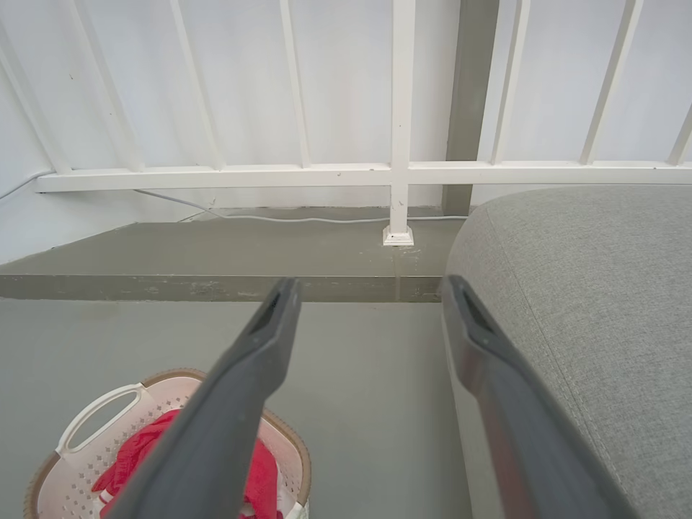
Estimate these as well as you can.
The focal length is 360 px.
Q: What distance is the spot at column 59, row 432 from the camera at? Reply in plain English.
A: It's about 56.6 centimetres away.
Q: Which is closer to where the photo was taken from, the spot at column 355, row 324 or the spot at column 437, row 101? Reply in plain English.
A: The spot at column 355, row 324 is nearer the lens.
Q: depth of the spot at column 122, row 274
Reply in plain English.
A: It's roughly 79.1 centimetres from the lens.
Q: Next: depth of the spot at column 128, row 95 minus depth of the spot at column 607, row 88. Reply in plain English.
A: 26.8 centimetres, approximately.
Q: Say the depth of the spot at column 235, row 50. Reply in plain English.
A: 83.0 centimetres from the camera.
Q: In the actual world, the spot at column 59, row 432 is how far from the spot at column 607, row 88? Reply in plain English.
A: The distance is about 111.4 centimetres.
